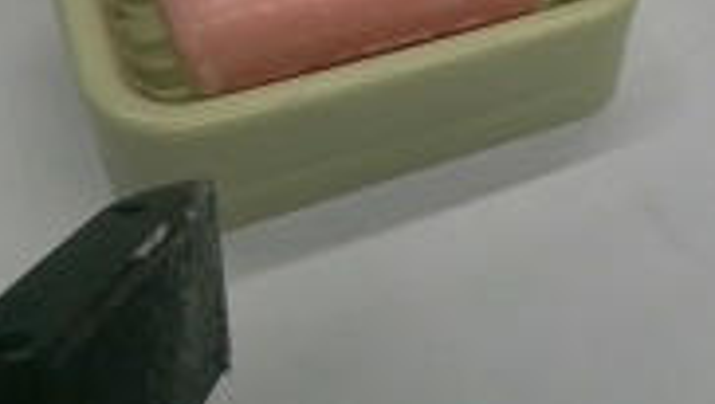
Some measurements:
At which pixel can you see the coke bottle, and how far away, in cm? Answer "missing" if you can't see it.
missing

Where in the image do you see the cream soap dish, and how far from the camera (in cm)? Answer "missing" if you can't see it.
<504, 80>, 18 centimetres

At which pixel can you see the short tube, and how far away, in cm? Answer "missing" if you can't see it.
missing

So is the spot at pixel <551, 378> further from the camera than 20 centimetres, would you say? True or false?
False

